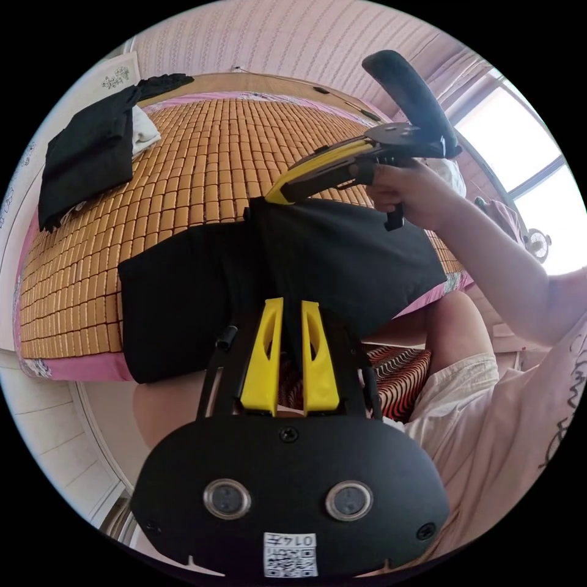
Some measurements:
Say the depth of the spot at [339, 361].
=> around 3.0 inches
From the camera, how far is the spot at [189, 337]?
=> around 7.3 inches
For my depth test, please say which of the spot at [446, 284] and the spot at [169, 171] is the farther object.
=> the spot at [446, 284]
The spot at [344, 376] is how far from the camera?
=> around 2.7 inches
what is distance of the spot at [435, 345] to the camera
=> around 14.8 inches
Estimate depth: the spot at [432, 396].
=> around 10.1 inches
